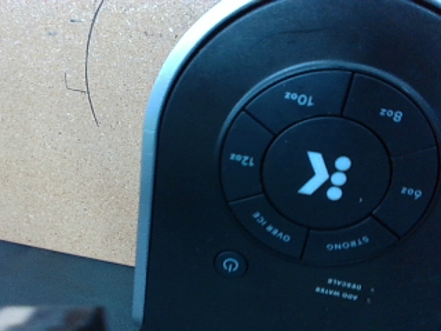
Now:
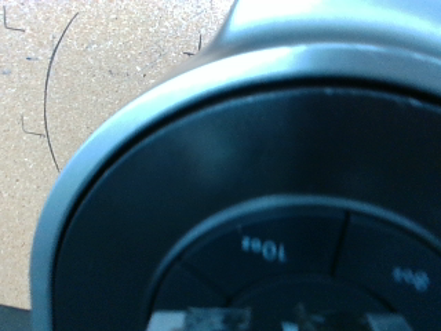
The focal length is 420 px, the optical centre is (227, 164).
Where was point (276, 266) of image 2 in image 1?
[306, 112]
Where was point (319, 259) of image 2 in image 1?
[336, 107]
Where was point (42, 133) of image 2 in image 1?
[83, 89]
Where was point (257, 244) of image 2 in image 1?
[294, 97]
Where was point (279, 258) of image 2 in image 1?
[310, 107]
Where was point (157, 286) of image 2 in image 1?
[231, 131]
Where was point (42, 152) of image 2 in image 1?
[82, 107]
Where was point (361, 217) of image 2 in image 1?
[363, 76]
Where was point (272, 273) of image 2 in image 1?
[306, 118]
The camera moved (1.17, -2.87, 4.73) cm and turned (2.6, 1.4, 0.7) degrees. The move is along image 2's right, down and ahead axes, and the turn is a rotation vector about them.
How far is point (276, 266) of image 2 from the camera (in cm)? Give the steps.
Same point in image 1: (306, 112)
Lens distortion: small
Corrected for the turn = (306, 112) rotated by (-2.6, -1.4, -0.7) degrees = (295, 131)
Parallax in y = 131 - 266 = -135 px
Pixels from centre = 131 - 164 = -33 px
Depth = (focal length · move down - pixels from centre · move ahead) / parallax = (420 · (-2.87) - (-33) · 4.73) / (-135) = (-1205.4 - (-156.09)) / (-135) = -1049.31 / (-135) = 7.8 cm
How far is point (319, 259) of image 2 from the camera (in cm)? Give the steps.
Same point in image 1: (336, 107)
Lens distortion: small
Corrected for the turn = (336, 107) rotated by (-2.6, -1.4, -0.7) degrees = (324, 125)
Parallax in y = 125 - 259 = -134 px
Pixels from centre = 125 - 164 = -39 px
Depth = (focal length · move down - pixels from centre · move ahead) / parallax = (420 · (-2.87) - (-39) · 4.73) / (-134) = (-1205.4 - (-184.47)) / (-134) = -1020.93 / (-134) = 7.6 cm
